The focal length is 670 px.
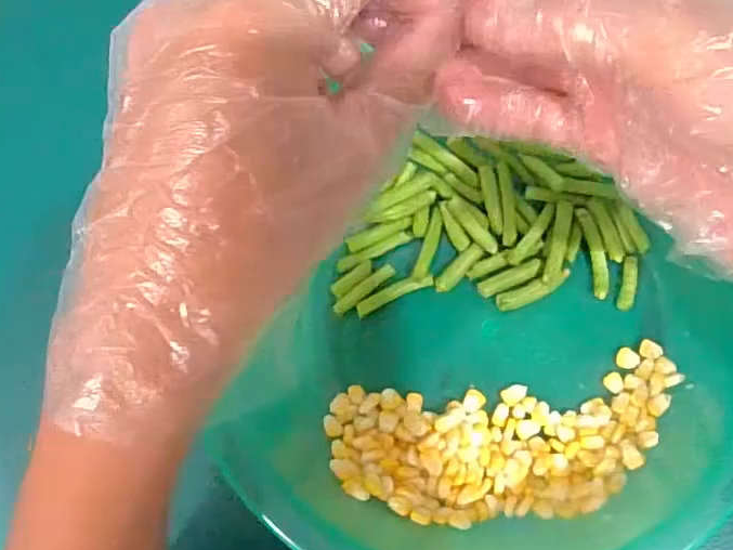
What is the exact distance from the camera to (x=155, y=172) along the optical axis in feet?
0.489

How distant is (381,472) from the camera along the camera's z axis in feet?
0.897

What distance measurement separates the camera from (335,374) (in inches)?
11.77

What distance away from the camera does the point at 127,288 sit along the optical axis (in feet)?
0.508

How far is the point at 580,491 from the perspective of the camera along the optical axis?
258 millimetres

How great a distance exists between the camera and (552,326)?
300 millimetres

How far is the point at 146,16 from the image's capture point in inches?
6.02

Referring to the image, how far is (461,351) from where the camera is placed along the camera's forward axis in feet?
0.997
